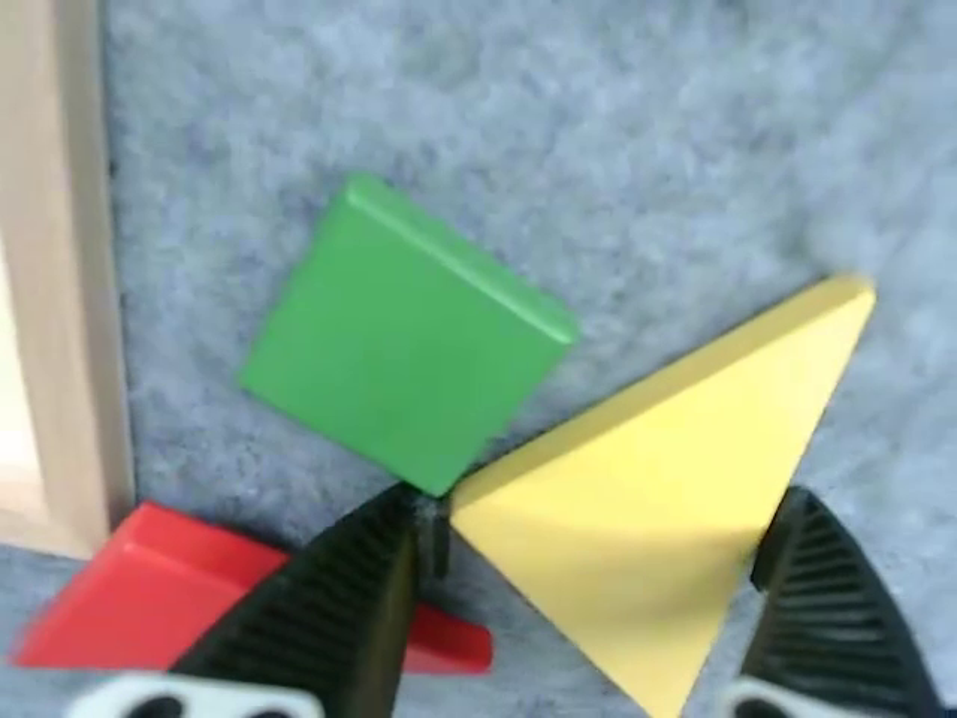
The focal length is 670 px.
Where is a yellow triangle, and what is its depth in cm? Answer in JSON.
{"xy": [673, 465], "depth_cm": 9.8}
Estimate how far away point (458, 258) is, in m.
0.083
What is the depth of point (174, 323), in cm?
10.2
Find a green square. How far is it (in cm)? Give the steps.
Location: (405, 337)
Edge pixels: (293, 271), (509, 417)
Apparent span = sqrt((509 - 293)**2 + (417 - 271)**2) = 261 px
Real span ~ 3.4 cm
Depth = focal length * real span / apparent span = 670 * 3.4 / 261 = 8.7 cm
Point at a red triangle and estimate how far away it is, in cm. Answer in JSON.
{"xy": [151, 600], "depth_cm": 10.3}
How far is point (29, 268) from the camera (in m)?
0.088
